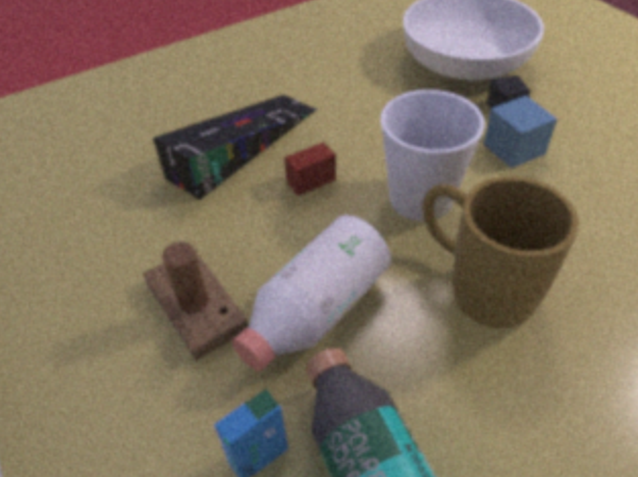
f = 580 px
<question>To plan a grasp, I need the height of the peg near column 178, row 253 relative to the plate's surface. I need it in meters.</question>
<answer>0.06</answer>
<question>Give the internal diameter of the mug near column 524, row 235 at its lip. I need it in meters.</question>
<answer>0.07</answer>
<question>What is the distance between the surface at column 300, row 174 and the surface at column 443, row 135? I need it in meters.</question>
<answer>0.14</answer>
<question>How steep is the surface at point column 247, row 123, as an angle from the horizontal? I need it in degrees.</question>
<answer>17</answer>
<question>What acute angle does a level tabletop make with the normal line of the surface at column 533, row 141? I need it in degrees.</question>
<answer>1</answer>
